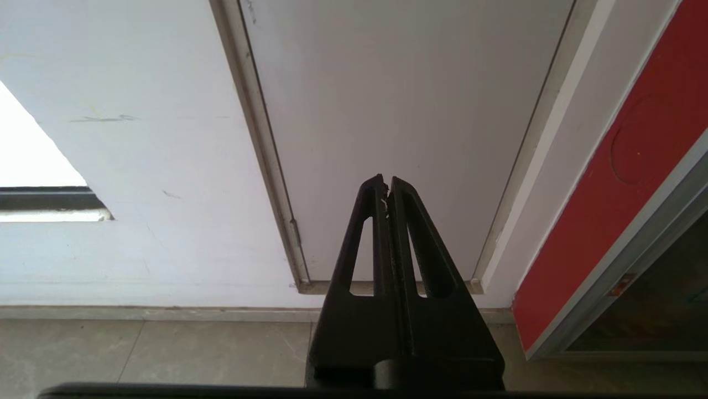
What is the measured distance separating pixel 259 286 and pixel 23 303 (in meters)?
0.91

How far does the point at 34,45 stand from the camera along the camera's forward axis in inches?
24.02

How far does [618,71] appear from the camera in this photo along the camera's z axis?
0.59 meters

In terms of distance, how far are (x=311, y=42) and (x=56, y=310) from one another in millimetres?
1360

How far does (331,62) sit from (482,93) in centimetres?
28.3

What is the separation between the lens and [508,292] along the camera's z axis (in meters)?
1.07

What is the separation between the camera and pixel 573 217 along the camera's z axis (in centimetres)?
76.6

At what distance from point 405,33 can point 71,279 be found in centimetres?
125.0

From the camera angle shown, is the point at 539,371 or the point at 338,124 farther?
the point at 539,371

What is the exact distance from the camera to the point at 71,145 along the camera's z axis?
2.488 feet

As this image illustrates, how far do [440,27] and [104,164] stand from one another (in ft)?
2.45

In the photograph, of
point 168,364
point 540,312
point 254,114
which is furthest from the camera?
point 168,364

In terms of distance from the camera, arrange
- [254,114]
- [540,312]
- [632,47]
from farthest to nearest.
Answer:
[540,312]
[254,114]
[632,47]

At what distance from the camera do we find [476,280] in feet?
3.60

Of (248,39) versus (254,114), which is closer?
(248,39)

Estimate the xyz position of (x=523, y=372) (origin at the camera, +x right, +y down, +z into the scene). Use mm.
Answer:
(489, 477, 1027)

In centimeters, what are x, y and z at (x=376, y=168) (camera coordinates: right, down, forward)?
(5.1, -8.1, 79.6)

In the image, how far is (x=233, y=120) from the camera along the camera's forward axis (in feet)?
2.28

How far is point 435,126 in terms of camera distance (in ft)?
2.36

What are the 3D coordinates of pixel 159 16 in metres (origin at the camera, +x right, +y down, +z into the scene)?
(-0.306, -0.299, 0.567)

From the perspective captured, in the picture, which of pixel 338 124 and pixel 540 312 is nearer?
pixel 338 124

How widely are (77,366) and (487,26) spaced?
4.978ft

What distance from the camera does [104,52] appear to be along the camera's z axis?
2.012 feet
